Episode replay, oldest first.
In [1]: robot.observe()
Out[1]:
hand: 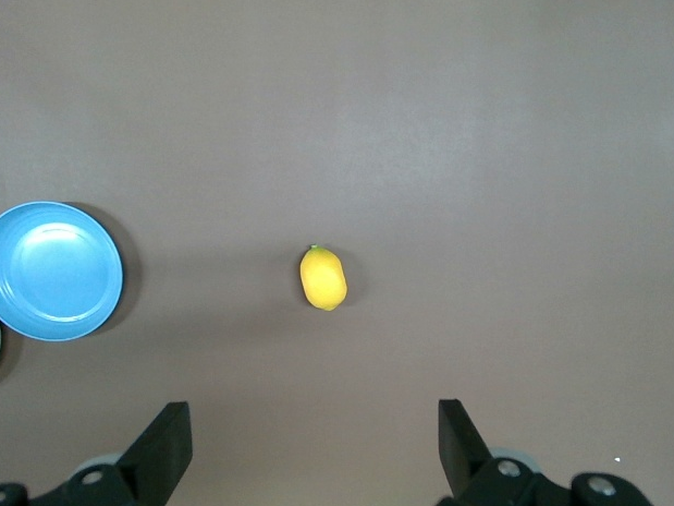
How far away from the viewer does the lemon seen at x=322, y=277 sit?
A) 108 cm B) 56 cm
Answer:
B)
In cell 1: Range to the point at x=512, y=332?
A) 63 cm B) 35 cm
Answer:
A)
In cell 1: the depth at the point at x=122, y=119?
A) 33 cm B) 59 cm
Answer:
B)
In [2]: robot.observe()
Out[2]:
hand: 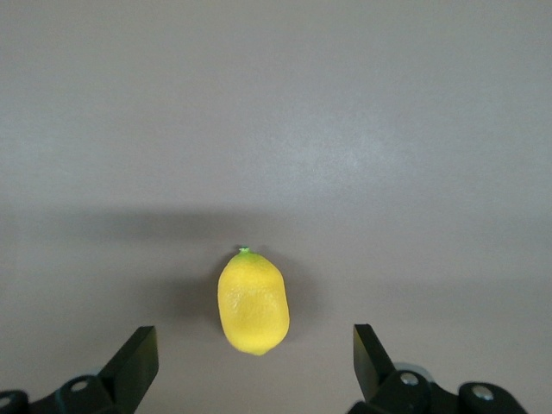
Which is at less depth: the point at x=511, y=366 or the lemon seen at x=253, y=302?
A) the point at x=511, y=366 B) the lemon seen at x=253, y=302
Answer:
B)
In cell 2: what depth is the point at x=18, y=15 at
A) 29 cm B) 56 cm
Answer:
A)
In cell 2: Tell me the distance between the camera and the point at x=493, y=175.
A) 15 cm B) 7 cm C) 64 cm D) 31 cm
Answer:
D)
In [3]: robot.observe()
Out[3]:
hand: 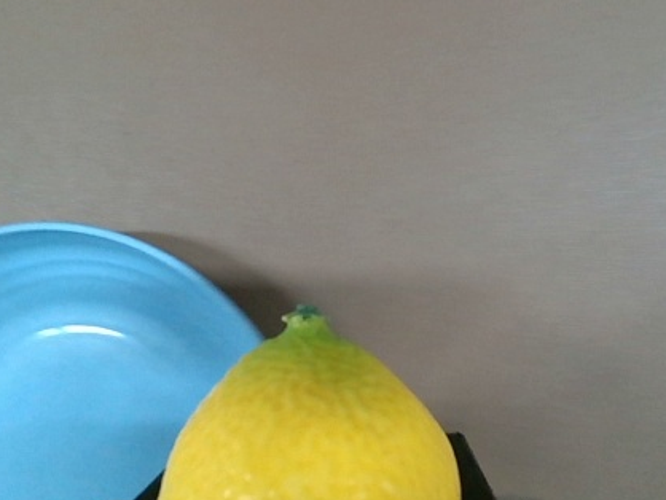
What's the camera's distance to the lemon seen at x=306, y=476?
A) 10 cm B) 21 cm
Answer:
A)
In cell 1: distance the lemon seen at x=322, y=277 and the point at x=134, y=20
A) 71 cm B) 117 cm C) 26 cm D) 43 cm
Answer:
D)
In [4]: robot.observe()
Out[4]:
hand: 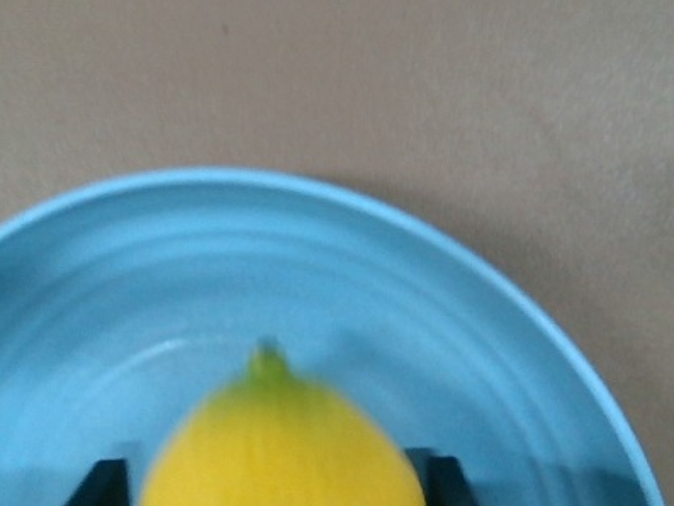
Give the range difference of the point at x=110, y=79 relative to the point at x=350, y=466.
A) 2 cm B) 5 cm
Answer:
B)
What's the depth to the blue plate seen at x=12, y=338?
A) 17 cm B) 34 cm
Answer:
A)
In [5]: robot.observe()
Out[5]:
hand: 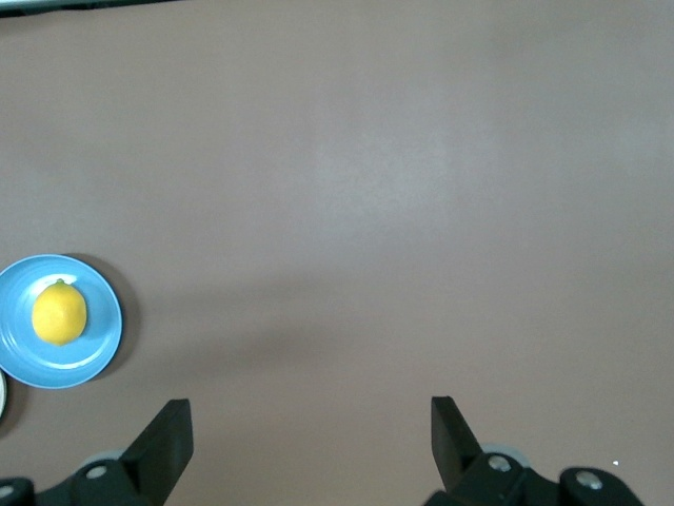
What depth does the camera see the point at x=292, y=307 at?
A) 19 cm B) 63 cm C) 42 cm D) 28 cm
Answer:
B)
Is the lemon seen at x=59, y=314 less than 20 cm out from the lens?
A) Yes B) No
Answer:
B)
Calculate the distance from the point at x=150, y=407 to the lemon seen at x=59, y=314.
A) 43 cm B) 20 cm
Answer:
B)
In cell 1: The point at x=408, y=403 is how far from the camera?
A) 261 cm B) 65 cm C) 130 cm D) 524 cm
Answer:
B)
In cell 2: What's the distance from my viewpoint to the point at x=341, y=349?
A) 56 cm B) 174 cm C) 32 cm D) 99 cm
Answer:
C)
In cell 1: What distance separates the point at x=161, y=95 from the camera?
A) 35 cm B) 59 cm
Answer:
B)
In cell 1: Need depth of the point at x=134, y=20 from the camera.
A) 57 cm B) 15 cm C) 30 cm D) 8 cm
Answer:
A)
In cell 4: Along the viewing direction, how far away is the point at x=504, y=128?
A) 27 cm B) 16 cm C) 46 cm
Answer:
B)
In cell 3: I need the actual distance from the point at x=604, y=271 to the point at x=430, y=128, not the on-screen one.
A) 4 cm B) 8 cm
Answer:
B)
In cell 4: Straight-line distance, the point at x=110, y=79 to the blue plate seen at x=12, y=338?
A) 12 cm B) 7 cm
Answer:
B)
